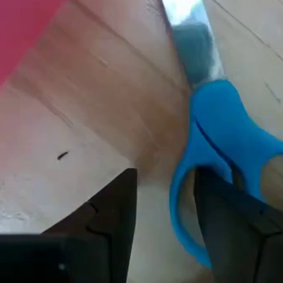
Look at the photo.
How far should the hand move laterally to line up with the blue scissors at (234, 162)? (Unit: cm)
right 2.5
In the wrist cam view, is the blue scissors at (234, 162) up or down from where the gripper points, and by how much? (Unit: cm)
up 0.9
How far from the camera would you say the blue scissors at (234, 162) is? (Unit: cm) Number only.
10.3
